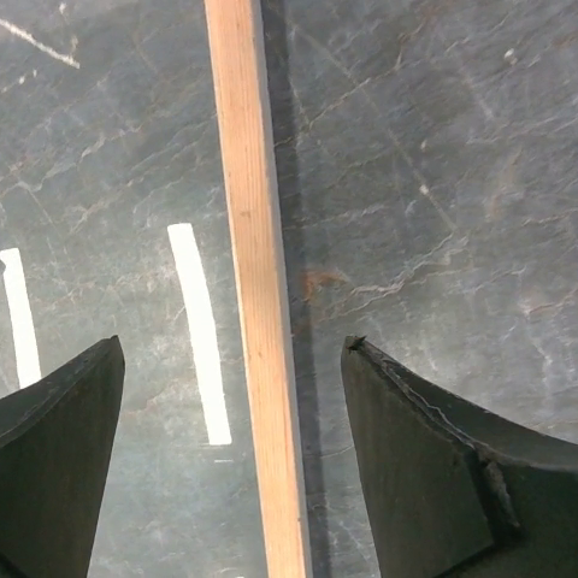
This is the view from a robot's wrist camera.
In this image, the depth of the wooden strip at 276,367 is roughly 209 mm.
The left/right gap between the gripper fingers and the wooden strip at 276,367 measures 17 mm to the right.
